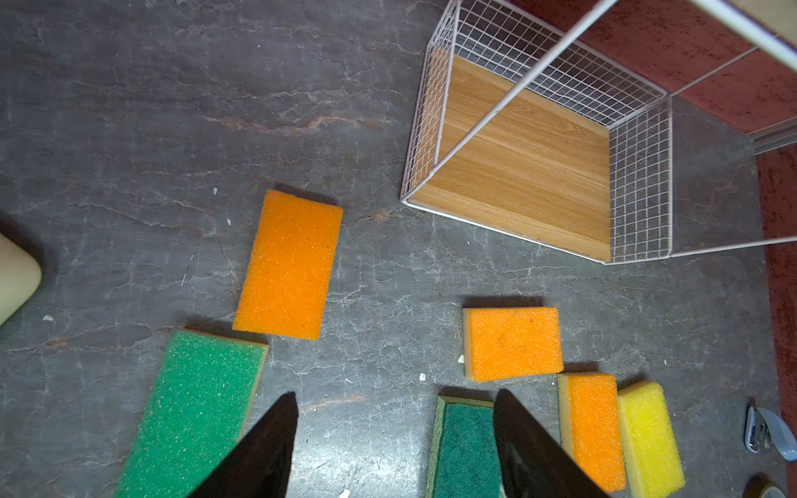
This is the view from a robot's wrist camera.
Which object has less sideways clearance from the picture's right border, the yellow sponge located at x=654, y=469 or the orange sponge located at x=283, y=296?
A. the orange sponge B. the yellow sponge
B.
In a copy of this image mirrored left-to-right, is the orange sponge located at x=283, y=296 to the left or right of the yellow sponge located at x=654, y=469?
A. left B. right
B.
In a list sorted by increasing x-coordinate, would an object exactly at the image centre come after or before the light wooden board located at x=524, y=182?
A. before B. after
A.
